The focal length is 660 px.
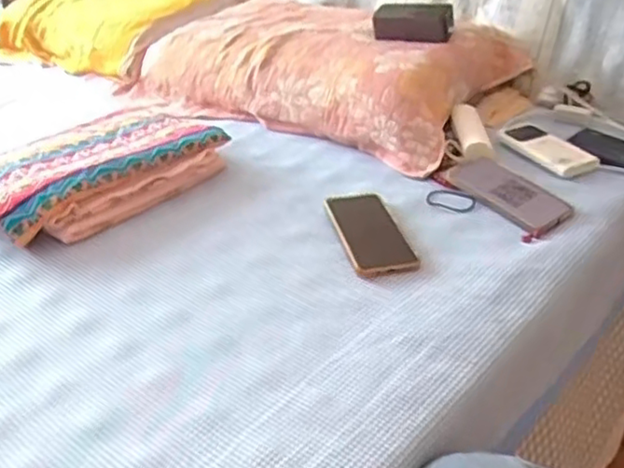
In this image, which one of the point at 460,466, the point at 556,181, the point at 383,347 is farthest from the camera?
the point at 556,181

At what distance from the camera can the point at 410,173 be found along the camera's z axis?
97.2cm

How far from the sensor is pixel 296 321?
2.323 feet

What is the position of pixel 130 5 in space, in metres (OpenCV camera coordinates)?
(-0.409, -0.515, 1.480)

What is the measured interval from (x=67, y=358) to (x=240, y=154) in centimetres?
45.7

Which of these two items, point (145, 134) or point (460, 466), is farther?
point (145, 134)

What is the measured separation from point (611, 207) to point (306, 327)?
1.506 ft

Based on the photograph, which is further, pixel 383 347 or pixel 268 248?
pixel 268 248

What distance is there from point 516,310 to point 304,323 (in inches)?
8.96

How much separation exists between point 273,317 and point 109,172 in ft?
1.09

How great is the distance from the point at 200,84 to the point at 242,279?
1.863 feet

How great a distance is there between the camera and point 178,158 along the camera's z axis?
3.100ft

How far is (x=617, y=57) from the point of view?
108.6 centimetres

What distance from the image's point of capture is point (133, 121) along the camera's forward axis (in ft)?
3.40

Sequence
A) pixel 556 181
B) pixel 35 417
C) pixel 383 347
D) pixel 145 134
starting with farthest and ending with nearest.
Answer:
1. pixel 145 134
2. pixel 556 181
3. pixel 383 347
4. pixel 35 417

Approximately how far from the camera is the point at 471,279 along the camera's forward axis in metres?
0.75

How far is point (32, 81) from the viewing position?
151.5 centimetres

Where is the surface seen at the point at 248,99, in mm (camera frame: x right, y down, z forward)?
(-111, -235, 1148)

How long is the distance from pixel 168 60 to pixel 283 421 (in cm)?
89.1

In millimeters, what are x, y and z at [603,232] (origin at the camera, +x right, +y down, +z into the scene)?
(374, -2, 849)

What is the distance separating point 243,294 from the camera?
2.453ft

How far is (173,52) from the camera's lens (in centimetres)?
128.3
